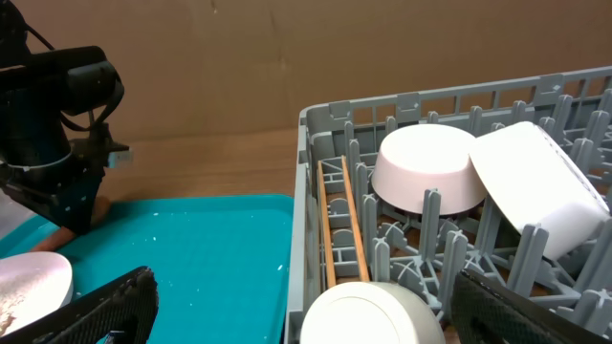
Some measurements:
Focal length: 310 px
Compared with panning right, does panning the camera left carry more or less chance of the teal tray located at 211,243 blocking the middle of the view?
more
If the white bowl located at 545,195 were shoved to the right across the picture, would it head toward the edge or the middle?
the edge
